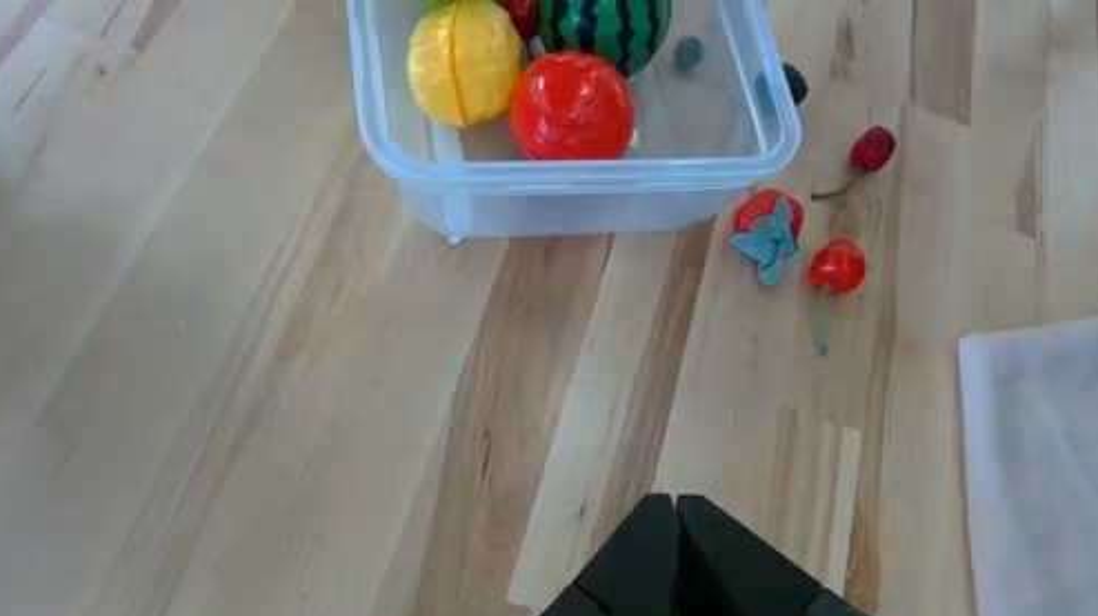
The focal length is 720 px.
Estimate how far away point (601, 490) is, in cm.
28.4
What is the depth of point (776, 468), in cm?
30.5
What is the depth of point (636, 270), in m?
0.323
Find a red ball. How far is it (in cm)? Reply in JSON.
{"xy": [574, 103], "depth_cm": 30.2}
